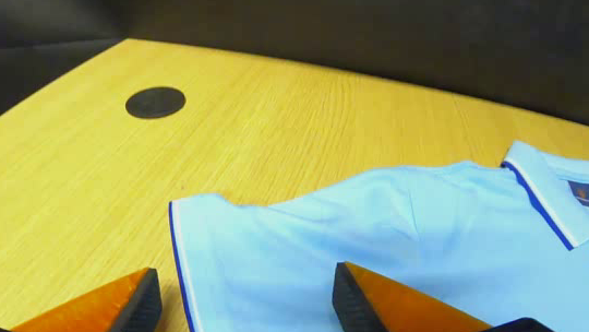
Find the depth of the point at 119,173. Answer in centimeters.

Approximately 20.3 cm.

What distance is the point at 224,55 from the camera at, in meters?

0.341 m.

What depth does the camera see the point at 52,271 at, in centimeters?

It's 14.2 cm away.

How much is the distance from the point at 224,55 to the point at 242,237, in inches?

Best guess: 9.7 in.

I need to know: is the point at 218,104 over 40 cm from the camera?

no

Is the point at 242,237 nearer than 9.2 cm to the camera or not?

no

